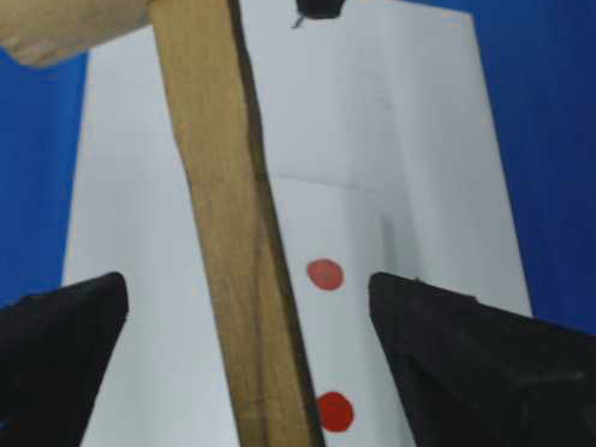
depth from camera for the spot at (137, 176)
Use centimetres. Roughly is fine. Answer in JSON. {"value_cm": 36}
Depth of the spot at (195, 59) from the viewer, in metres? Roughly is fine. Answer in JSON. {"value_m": 0.14}
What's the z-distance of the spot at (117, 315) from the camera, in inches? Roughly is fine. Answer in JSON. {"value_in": 6}
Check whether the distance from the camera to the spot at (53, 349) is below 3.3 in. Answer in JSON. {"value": false}
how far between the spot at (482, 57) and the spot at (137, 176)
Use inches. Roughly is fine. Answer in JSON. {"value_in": 9}
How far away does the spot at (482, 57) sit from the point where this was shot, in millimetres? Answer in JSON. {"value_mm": 476}
